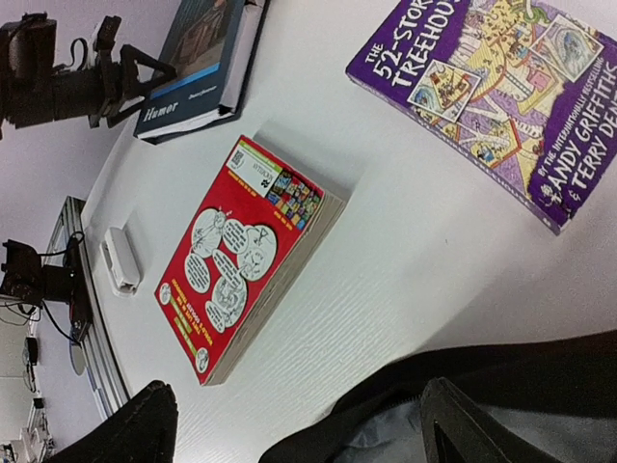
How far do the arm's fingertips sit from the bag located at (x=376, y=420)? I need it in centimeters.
6.7
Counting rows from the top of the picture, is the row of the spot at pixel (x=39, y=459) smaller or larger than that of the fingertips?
larger
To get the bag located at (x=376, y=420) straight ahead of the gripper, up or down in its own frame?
down
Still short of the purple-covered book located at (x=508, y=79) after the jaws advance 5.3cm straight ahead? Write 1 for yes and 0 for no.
1
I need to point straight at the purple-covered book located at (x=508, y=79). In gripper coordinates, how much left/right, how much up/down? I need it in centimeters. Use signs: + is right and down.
(12.9, -10.0)
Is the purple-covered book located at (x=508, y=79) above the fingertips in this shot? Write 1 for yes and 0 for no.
1
